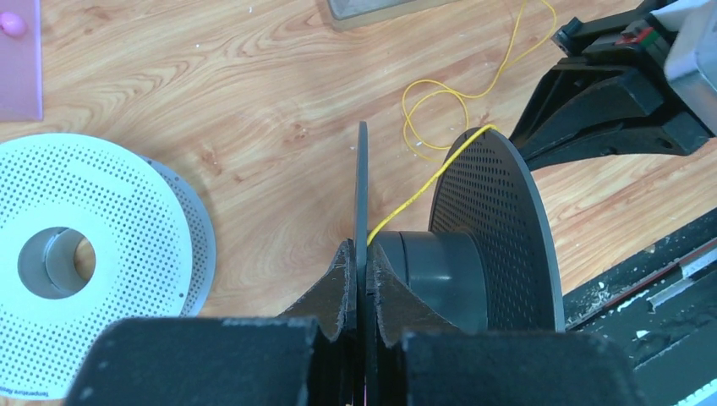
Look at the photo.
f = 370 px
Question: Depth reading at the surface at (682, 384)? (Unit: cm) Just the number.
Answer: 38.1

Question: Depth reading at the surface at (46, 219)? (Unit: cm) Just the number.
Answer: 27.4

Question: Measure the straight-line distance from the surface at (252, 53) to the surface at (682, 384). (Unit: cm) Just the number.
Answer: 56.3

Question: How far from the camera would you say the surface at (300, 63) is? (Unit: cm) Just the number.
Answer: 37.0

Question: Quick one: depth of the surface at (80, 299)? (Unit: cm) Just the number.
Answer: 27.3

